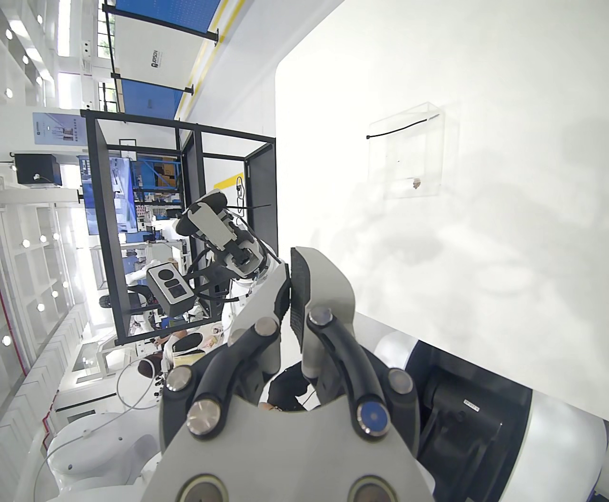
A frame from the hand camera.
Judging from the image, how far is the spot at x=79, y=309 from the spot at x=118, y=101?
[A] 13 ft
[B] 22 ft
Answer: [A] 13 ft
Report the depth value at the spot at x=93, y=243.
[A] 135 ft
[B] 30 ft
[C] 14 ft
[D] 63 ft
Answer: [C] 14 ft
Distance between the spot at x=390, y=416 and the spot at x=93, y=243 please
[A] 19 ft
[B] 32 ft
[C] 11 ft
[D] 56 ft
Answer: [A] 19 ft
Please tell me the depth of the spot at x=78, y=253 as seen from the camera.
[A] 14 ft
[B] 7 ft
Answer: [A] 14 ft
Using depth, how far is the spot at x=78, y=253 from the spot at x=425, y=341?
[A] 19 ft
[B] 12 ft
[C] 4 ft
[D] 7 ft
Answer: [A] 19 ft
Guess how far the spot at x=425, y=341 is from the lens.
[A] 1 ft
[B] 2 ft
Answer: [A] 1 ft
